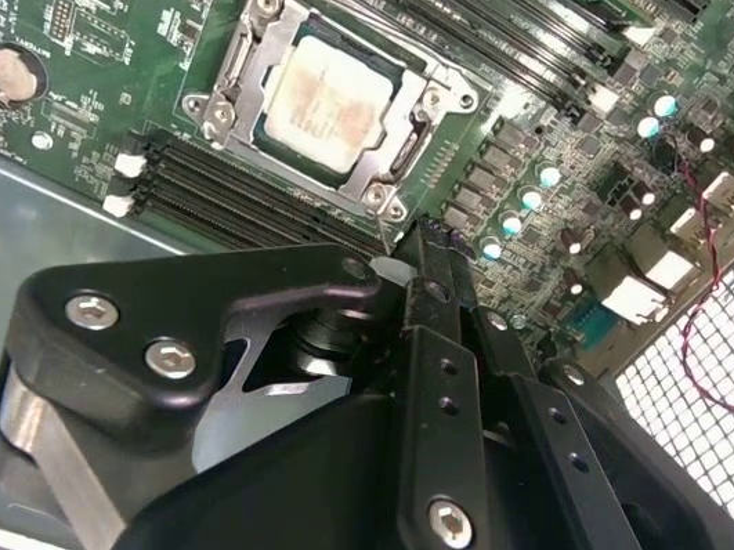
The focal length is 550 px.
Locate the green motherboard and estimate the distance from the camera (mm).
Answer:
(79, 24), 212 mm

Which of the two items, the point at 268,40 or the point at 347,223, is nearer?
the point at 268,40

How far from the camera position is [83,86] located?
0.224 m

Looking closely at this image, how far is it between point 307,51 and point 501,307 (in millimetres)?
145

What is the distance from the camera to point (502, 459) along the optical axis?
0.086m

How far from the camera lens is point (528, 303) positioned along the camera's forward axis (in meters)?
0.264

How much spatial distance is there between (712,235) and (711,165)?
0.029 metres

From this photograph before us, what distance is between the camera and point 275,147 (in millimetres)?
228

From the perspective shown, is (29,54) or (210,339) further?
(29,54)

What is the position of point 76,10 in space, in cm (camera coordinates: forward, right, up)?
(21.0, -10.8, 9.9)

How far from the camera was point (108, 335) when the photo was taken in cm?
6.9

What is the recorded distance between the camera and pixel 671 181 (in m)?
0.225

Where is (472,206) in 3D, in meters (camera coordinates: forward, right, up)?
(0.233, 0.045, 0.029)

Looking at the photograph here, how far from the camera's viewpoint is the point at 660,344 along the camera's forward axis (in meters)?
0.222

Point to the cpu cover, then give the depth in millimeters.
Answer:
[252,58], 208 millimeters

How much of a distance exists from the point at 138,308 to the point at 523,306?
0.715 ft

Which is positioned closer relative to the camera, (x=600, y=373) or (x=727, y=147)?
(x=727, y=147)

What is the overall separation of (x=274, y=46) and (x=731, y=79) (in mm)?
174

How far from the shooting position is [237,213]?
248 mm
